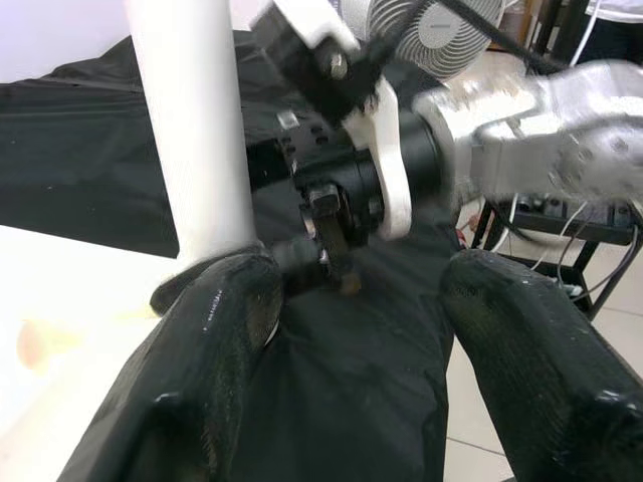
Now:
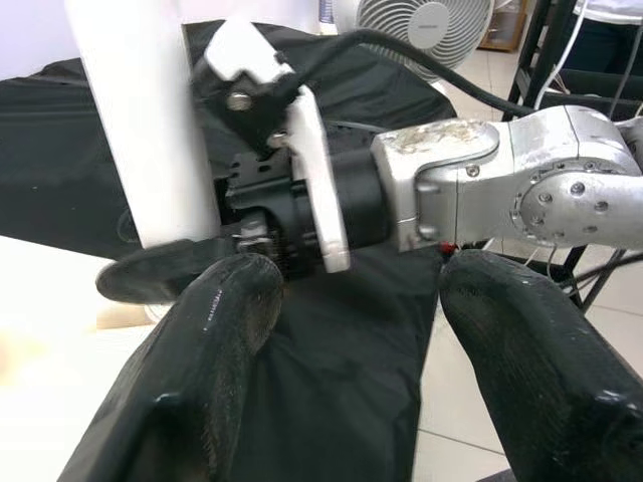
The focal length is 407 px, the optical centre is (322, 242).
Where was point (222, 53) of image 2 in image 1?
moved
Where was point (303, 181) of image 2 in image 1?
moved
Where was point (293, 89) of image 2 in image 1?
moved
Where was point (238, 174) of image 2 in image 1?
moved
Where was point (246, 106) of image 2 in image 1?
moved
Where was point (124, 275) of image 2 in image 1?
moved
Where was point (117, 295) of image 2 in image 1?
moved
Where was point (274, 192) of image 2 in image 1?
moved
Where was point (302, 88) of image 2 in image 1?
moved
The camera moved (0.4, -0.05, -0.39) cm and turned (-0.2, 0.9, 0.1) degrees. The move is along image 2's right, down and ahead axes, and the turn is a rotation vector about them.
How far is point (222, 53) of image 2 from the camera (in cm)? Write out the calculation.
Same point in image 1: it moved, so can't triangulate
Depth ≈ 14.0 cm
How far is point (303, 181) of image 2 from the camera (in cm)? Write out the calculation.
Same point in image 1: it moved, so can't triangulate
Depth ≈ 16.8 cm
